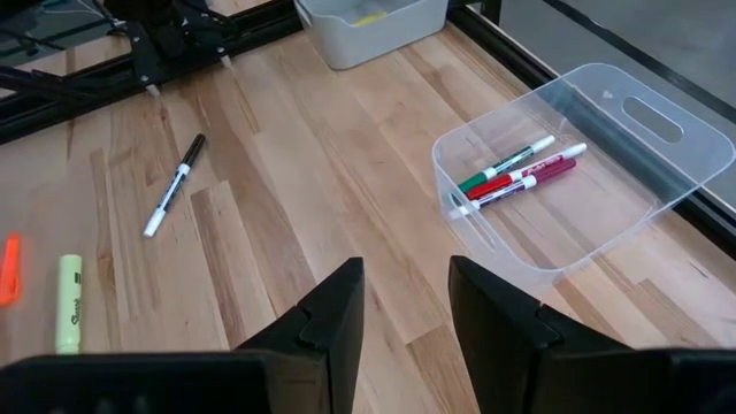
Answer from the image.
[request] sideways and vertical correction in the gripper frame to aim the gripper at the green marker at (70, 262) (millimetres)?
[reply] You'd move 310 mm to the left and 122 mm down.
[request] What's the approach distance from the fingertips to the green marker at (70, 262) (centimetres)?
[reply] About 22.2 cm along the axis.
